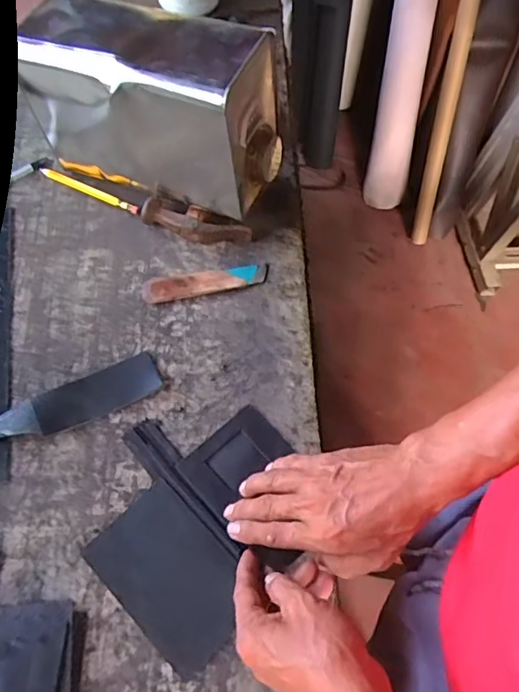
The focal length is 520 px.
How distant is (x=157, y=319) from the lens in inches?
21.23

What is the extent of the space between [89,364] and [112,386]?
0.119 ft

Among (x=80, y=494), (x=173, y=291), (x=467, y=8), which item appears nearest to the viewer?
(x=80, y=494)

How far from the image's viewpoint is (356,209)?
1687 mm

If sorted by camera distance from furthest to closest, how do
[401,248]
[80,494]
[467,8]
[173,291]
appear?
[401,248], [467,8], [173,291], [80,494]

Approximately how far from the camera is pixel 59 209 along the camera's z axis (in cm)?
59.4

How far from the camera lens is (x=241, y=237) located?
576 millimetres

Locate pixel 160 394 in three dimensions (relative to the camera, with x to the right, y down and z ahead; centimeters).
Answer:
(-9.6, 4.7, 50.4)

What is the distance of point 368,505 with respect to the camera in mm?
375

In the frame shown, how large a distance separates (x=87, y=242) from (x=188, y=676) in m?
0.430

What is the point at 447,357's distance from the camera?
4.816ft

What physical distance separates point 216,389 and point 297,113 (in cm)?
140.6

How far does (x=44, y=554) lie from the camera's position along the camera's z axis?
438mm

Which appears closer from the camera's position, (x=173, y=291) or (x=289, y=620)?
(x=289, y=620)

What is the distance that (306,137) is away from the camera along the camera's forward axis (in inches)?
67.99

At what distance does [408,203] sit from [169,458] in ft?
4.747

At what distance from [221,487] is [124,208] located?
333mm

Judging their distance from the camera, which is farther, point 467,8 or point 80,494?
point 467,8

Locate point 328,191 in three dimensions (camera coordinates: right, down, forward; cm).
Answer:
(22.2, -49.7, 167.8)

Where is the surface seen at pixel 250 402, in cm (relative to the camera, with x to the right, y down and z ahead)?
(-0.9, 5.5, 50.5)

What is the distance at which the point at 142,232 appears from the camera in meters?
0.587

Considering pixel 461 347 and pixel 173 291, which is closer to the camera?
pixel 173 291

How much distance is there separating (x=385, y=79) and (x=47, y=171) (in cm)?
132.0
